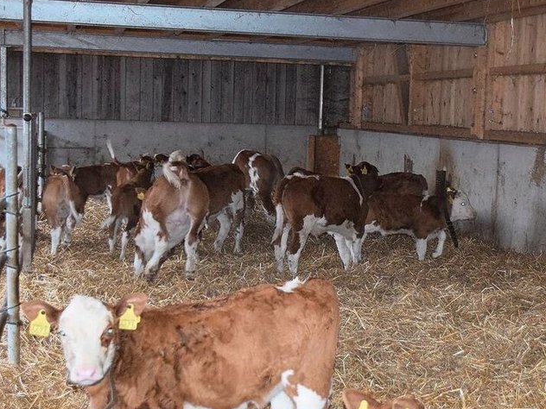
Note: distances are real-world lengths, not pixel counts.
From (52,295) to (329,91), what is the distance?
14.7 m

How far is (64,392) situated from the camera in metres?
6.25

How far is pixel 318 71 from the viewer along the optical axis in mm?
23093

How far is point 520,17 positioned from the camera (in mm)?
12174

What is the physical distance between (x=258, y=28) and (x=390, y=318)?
163 inches

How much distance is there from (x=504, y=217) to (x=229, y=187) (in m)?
4.12

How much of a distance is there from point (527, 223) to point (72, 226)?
6.67 metres

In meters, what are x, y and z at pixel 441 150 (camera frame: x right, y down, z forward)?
(2.97, -0.95, 14.79)

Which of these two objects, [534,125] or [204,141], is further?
[204,141]

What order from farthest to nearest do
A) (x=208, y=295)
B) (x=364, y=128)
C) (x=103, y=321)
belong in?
(x=364, y=128)
(x=208, y=295)
(x=103, y=321)

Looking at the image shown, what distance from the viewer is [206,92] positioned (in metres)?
22.7

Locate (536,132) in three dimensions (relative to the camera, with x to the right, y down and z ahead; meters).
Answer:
(3.79, -1.05, 11.97)

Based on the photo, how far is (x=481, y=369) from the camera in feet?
21.6

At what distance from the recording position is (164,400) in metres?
4.88

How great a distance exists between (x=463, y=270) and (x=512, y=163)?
253 cm

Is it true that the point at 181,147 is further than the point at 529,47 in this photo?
Yes

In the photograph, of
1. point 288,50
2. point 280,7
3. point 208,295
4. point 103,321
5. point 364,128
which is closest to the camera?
point 103,321

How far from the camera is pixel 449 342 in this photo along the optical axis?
7340mm

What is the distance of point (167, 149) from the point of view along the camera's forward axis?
2271 cm

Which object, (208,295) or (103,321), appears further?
(208,295)

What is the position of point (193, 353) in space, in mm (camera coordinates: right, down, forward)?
(-452, 863, 5009)

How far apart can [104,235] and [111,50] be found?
294cm

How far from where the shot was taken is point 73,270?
10730 mm
